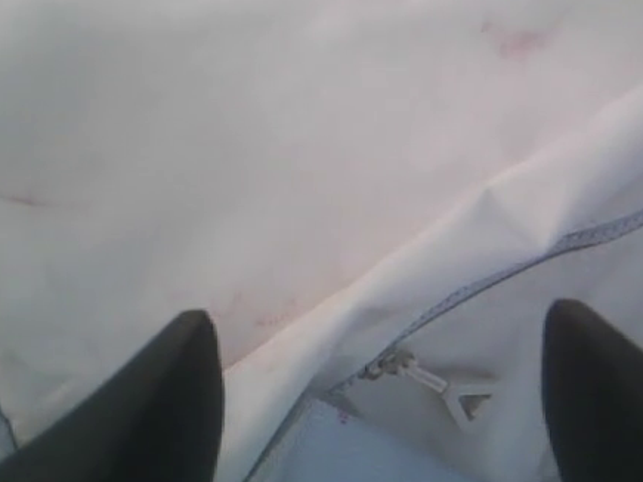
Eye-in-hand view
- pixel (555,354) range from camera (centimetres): 11.0
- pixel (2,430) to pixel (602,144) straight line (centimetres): 15.2
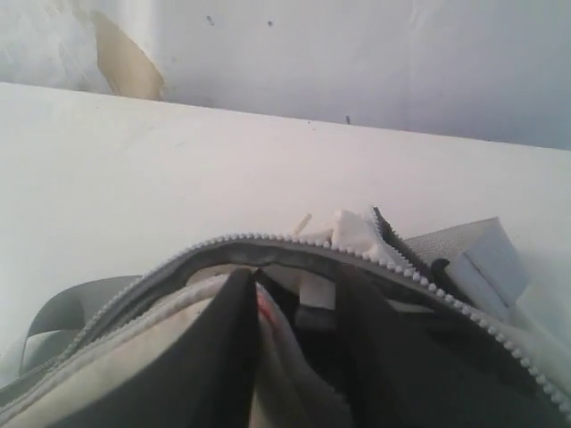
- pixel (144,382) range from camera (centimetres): 6.9
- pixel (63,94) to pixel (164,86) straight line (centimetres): 14.5
